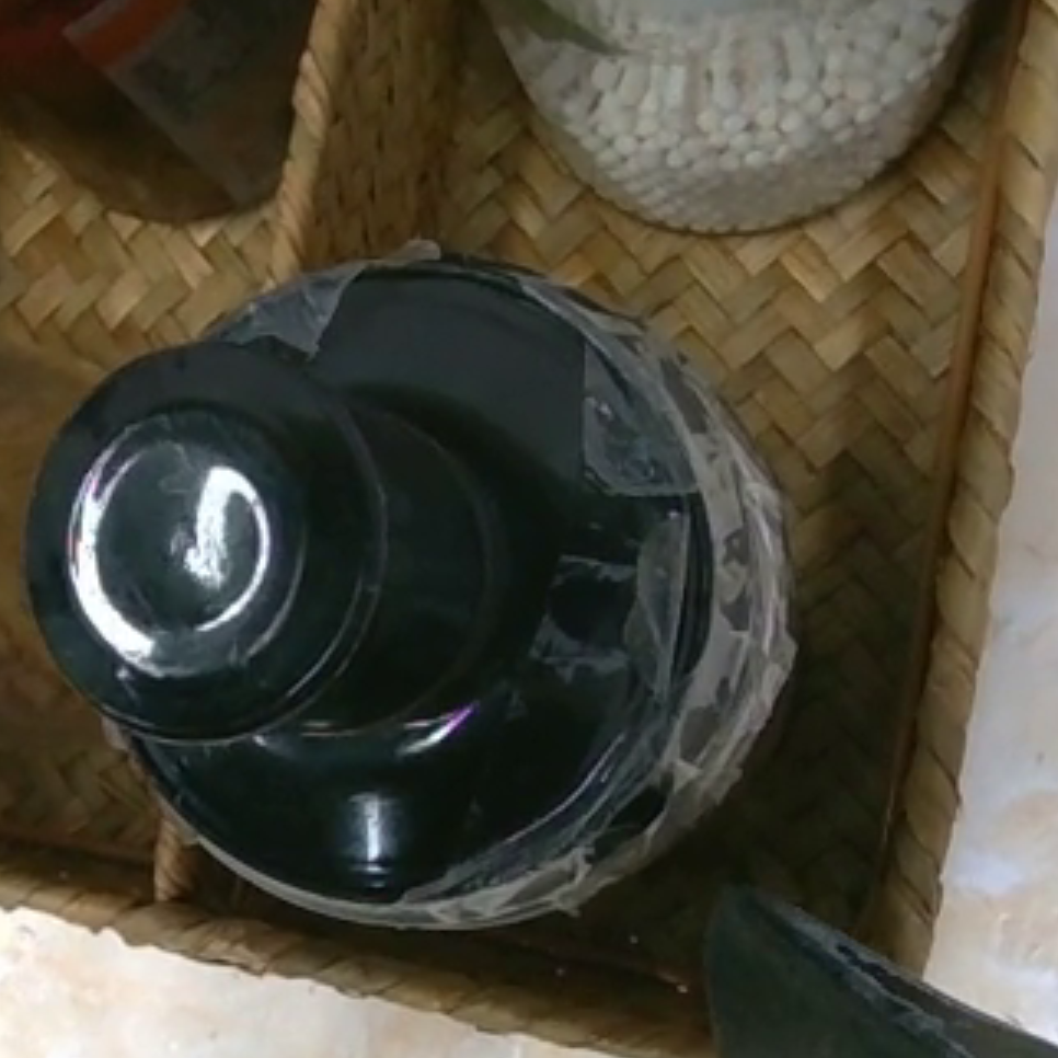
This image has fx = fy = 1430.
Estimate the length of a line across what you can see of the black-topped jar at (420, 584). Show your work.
Actual size ~ 5.6 cm
Endpoints: (159, 790), (691, 372)
Size in the image = sqrt((691 - 159)**2 + (790 - 372)**2) = 677 px
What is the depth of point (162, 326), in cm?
24.5
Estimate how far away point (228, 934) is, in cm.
17.2
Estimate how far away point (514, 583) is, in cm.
10.8
